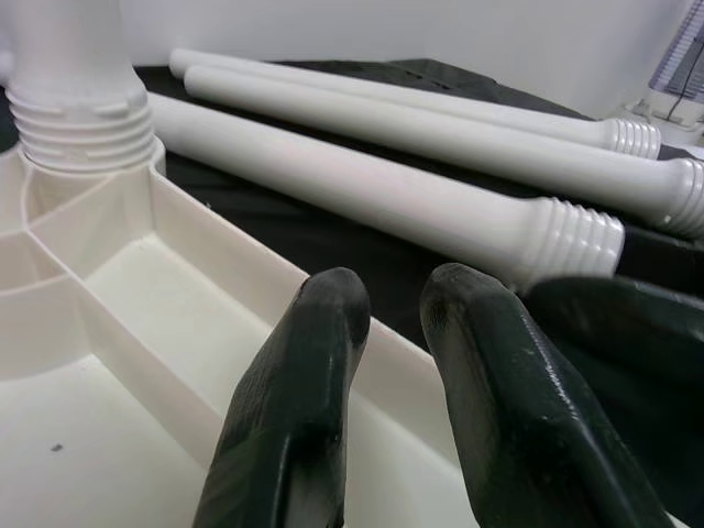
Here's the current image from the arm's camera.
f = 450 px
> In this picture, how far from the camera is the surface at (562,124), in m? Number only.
0.314
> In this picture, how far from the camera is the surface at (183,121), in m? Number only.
0.243
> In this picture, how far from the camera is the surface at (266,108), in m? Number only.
0.340
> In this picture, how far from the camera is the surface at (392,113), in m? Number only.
0.309
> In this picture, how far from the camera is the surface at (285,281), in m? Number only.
0.152
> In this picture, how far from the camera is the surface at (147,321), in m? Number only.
0.156
